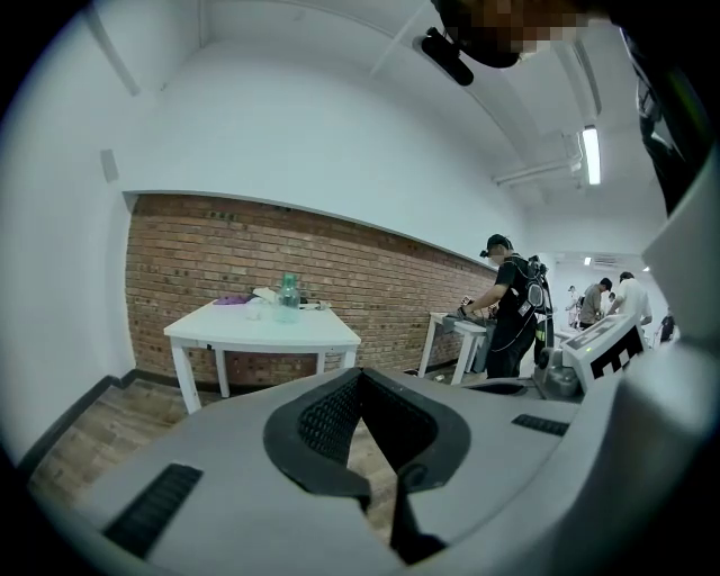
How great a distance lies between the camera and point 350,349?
0.74 meters

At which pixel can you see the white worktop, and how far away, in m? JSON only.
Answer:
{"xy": [264, 327], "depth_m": 0.688}

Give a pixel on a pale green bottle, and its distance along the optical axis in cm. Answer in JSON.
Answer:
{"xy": [289, 296], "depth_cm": 77.9}

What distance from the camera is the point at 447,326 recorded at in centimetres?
147.6

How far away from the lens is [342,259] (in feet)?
4.27

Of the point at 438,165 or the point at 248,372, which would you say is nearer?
the point at 248,372

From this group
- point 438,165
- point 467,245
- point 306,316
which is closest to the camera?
point 306,316

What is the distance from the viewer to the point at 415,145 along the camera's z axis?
131.8 centimetres

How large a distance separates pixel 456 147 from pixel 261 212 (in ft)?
7.32

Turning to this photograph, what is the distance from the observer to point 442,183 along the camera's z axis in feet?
4.90

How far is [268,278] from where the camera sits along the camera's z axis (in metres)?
1.10

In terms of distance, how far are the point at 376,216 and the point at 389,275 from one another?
0.52 meters

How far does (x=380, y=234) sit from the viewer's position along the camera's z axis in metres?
1.41

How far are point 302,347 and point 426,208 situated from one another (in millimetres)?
1503

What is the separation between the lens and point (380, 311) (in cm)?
148.9

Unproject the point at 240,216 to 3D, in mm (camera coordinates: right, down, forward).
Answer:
(-804, -471, 972)

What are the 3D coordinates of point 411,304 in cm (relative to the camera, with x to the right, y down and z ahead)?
(50.7, 17.8, 162.6)

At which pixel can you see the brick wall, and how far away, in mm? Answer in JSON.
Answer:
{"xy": [370, 270], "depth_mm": 1408}

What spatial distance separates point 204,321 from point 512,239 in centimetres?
385.7

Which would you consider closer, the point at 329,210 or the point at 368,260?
the point at 329,210
